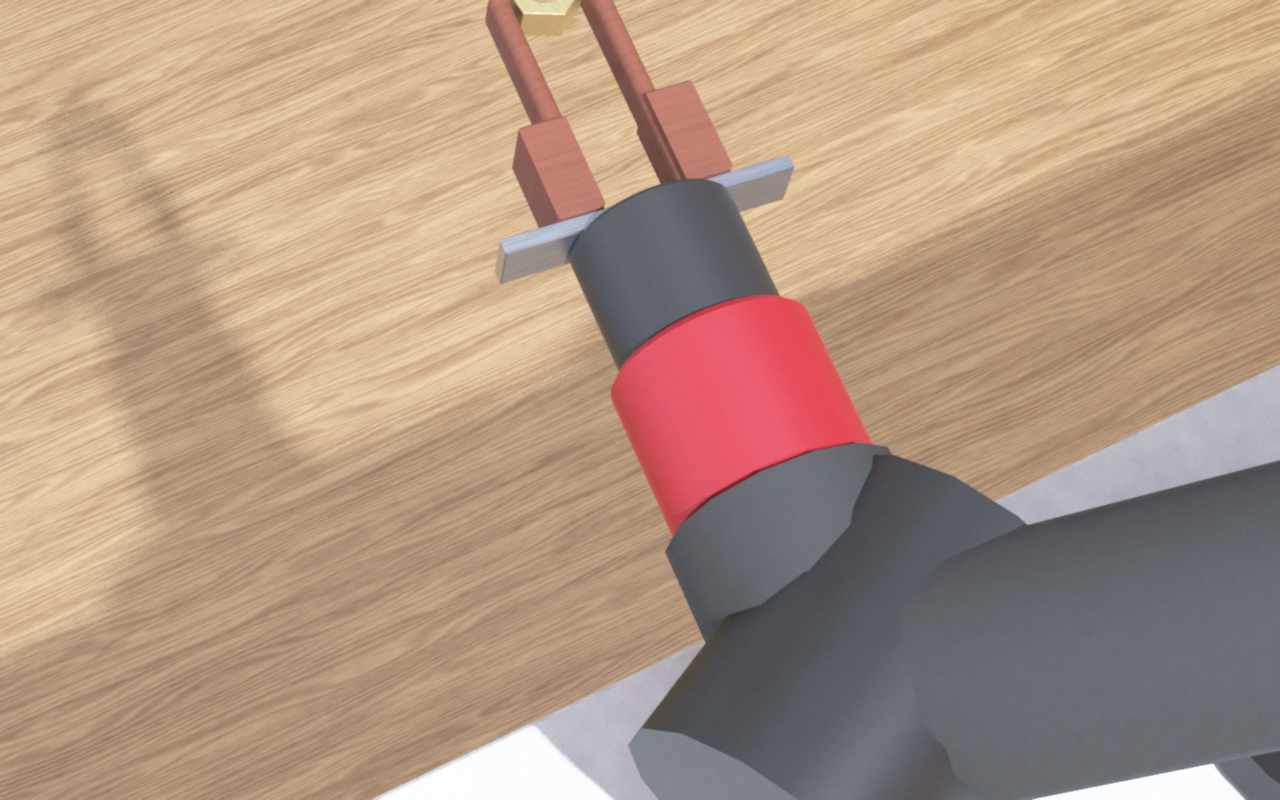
* **the spot at pixel (x=580, y=738) camera range:** 0.91 m.
* **the spot at pixel (x=330, y=160) distance from lens:** 2.08 m.
* **the spot at pixel (x=898, y=447) depth (from camera):** 1.96 m.
* **distance camera to the spot at pixel (x=1074, y=271):** 2.03 m.
* **the spot at pixel (x=14, y=223) distance from the spot at pixel (x=898, y=447):** 0.72 m.
